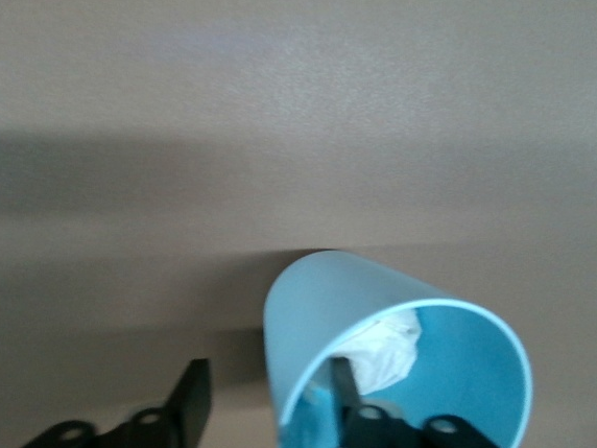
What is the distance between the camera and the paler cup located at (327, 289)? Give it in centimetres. 12.7 cm
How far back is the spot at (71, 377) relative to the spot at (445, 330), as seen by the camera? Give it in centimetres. 2.2 cm
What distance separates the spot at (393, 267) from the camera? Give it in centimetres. 18.4 cm
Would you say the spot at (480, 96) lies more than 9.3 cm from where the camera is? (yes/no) Yes
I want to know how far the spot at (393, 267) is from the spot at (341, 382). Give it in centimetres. 6.6 cm
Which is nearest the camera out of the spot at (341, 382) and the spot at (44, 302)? The spot at (341, 382)
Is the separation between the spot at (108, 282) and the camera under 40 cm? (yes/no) Yes
